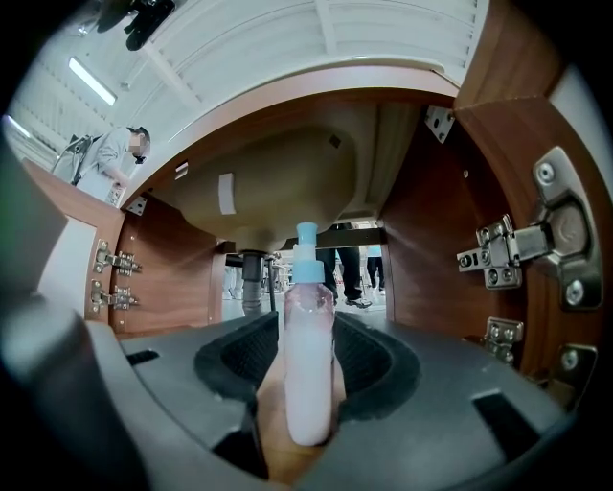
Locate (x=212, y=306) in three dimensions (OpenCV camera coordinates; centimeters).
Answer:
(-33.1, 22.2, 43.2)

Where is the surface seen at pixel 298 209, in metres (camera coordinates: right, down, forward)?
(-0.012, -0.050, 0.213)

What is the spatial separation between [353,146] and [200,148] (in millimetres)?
189

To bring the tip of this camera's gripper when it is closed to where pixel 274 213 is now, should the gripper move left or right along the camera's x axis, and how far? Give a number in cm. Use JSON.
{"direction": "left", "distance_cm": 4.2}

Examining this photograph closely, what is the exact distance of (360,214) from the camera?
39.1 cm

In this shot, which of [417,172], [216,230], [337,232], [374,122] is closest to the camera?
[374,122]

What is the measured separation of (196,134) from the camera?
0.312 feet

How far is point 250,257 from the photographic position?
0.827 ft

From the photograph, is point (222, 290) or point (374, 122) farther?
point (222, 290)

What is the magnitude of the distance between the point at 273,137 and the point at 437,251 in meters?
0.245

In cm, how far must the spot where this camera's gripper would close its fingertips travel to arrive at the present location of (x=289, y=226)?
16.6

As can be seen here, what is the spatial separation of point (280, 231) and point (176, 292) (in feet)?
1.184

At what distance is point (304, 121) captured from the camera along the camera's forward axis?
5.54 inches

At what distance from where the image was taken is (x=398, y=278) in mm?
271

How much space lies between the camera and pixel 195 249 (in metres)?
0.402

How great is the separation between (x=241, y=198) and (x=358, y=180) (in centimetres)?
21.3

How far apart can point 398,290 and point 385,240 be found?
137 mm

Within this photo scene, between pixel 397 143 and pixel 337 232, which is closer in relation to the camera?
pixel 397 143

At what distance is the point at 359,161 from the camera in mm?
213

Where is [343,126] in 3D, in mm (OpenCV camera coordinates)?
(46, -147, 150)

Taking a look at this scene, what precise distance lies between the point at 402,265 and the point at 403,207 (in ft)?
0.364

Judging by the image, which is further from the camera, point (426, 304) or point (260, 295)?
point (260, 295)

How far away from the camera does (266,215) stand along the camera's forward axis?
21.8 cm

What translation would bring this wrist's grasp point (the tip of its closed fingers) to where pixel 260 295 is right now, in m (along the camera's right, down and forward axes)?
(-0.077, 0.043, 0.141)

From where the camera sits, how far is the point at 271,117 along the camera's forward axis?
0.086 meters

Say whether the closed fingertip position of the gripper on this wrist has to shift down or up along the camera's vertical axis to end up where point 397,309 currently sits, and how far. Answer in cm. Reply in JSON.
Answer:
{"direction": "down", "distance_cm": 9.5}

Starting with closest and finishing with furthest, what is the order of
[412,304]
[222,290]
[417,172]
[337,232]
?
[417,172]
[412,304]
[337,232]
[222,290]
